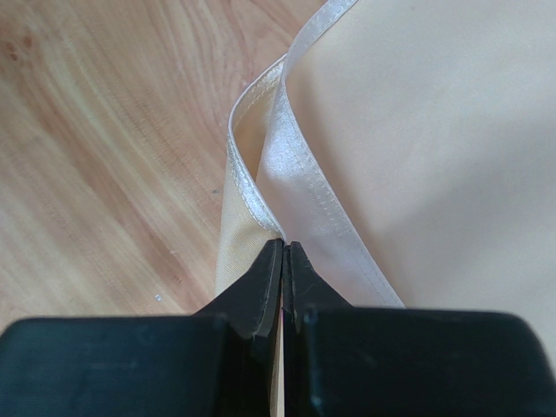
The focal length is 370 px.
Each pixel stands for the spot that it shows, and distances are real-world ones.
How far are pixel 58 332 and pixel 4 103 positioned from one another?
215mm

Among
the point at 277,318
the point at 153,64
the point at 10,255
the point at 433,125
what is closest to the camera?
the point at 277,318

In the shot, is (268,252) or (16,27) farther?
(16,27)

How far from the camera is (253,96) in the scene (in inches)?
6.65

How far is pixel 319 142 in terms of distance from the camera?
0.546 feet

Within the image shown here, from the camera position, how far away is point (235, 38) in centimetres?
16.8

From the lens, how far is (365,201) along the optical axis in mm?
166

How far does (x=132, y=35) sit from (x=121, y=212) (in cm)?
8.7

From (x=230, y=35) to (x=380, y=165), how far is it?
0.089 m

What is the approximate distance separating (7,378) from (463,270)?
0.550ft

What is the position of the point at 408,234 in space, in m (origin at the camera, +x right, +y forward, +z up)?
(0.058, 0.165, -0.012)

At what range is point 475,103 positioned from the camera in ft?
0.496

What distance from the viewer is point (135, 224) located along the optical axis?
191 mm

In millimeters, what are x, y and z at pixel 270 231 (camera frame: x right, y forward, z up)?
(-3, 166, -10)

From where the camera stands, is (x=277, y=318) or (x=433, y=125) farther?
(x=433, y=125)

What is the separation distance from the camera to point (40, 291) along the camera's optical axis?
20.9cm

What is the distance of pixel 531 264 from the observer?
6.14 inches

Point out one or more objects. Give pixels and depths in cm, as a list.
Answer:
- napkin [480,157]: 15.4 cm
